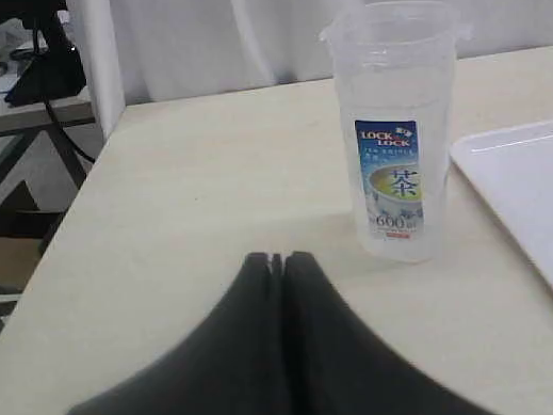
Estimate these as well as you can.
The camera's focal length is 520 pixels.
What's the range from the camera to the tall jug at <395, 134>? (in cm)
around 31.4cm
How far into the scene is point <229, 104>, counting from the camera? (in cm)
around 65.0cm
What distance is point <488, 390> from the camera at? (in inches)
around 11.5in
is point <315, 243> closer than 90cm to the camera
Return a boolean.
true
